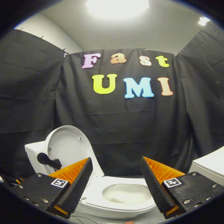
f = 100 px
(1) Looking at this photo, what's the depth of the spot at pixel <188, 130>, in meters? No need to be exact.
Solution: 1.05 m
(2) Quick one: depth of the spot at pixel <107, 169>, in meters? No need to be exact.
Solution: 1.09 m
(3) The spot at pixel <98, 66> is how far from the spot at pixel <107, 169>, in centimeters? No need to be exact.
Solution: 165 cm
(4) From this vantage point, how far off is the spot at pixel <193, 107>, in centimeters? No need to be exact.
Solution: 94 cm
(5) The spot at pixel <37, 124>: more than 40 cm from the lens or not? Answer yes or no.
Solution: Yes
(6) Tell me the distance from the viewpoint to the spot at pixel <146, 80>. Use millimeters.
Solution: 1292 mm
